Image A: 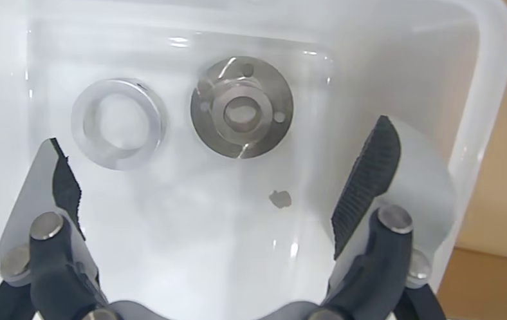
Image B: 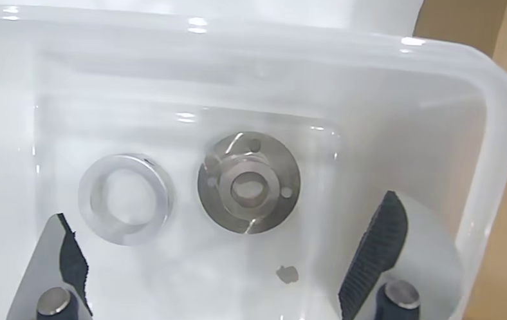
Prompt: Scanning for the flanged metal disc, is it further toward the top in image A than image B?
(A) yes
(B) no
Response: A

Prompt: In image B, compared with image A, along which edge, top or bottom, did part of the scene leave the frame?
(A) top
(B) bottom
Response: B

